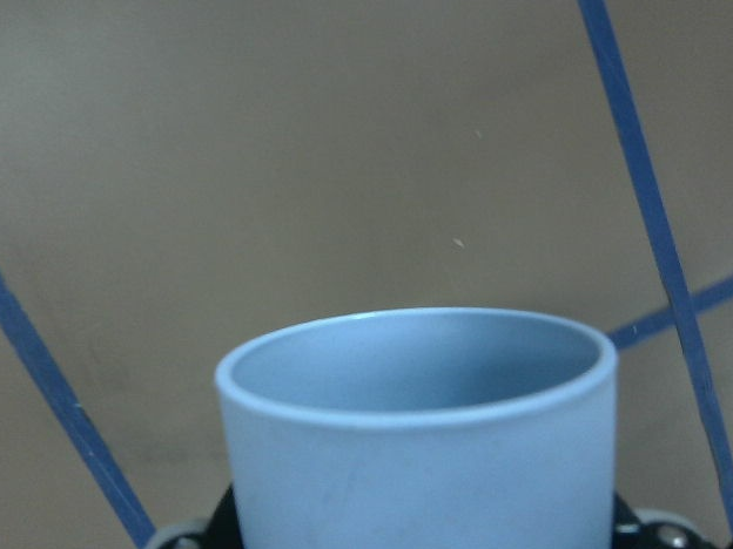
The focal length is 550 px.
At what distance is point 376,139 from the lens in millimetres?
198

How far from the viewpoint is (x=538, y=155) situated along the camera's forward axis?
20.9 cm

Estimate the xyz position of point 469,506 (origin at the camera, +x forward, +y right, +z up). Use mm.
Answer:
(90, 17, -38)

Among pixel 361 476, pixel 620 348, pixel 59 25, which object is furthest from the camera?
pixel 620 348

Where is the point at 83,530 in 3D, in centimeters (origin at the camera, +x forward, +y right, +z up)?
(20.7, -10.8, -9.8)

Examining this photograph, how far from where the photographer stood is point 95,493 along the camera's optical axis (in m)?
0.205

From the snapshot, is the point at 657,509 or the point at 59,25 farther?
the point at 657,509

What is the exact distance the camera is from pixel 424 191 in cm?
20.4

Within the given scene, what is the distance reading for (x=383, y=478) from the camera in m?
0.088

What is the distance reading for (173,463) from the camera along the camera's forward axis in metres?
0.208

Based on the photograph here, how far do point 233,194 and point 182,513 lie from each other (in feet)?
0.411

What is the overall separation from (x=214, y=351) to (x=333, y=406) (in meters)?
0.074

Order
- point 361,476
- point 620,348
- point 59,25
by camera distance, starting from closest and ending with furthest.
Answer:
point 361,476, point 59,25, point 620,348

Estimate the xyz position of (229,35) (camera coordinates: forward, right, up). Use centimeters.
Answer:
(18.5, -4.6, 8.1)

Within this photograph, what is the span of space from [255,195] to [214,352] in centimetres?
6.0

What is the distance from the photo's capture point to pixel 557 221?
0.703ft

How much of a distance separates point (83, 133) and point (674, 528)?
19.8cm

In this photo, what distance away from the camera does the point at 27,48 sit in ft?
0.577

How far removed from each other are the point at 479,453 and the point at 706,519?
229mm

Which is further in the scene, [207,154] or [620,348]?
[620,348]

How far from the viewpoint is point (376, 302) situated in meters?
0.209

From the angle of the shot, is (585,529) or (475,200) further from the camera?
(475,200)

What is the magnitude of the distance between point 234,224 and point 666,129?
0.564 feet
